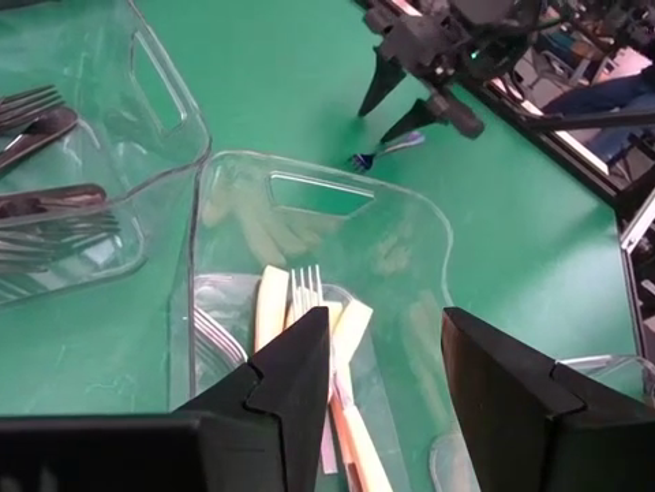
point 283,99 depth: 48 cm
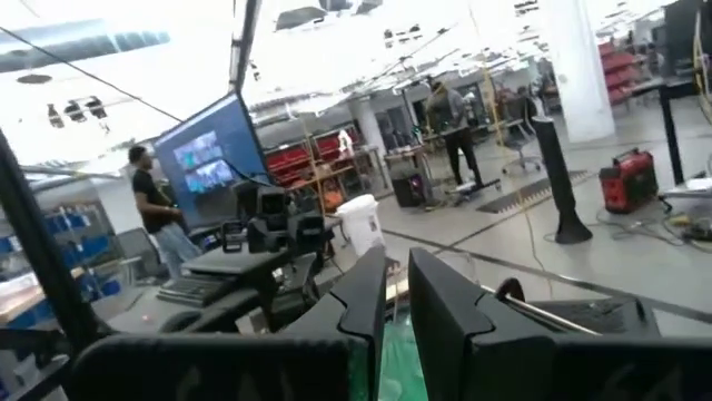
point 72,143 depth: 408 cm
